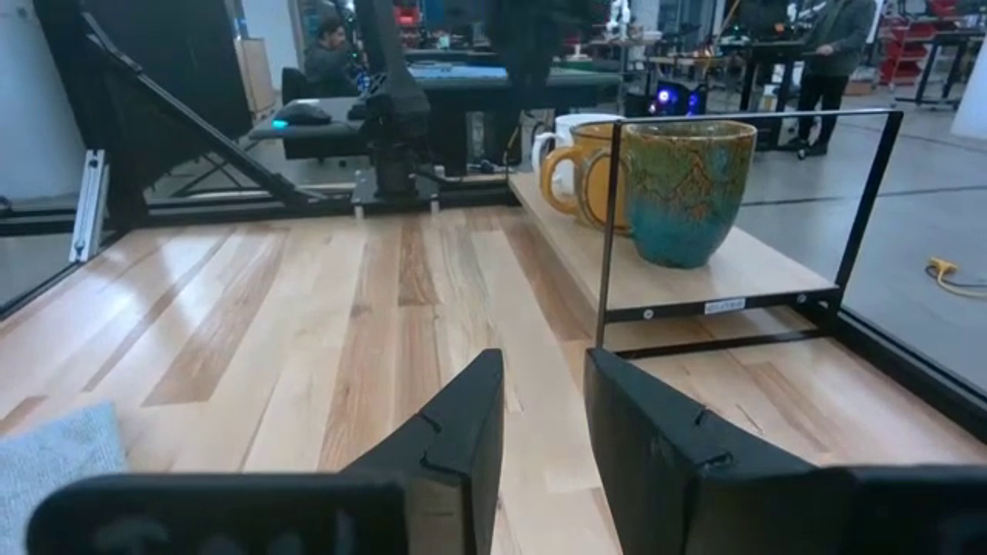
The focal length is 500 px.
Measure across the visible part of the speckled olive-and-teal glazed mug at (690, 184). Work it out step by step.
True span: about 12.2 cm
Edge pixels: (688, 122), (693, 267)
Span in the image = sqrt((693 - 688)^2 + (267 - 122)^2) = 145 px
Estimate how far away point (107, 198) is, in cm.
65.7
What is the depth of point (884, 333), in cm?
38.6
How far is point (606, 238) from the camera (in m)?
0.36
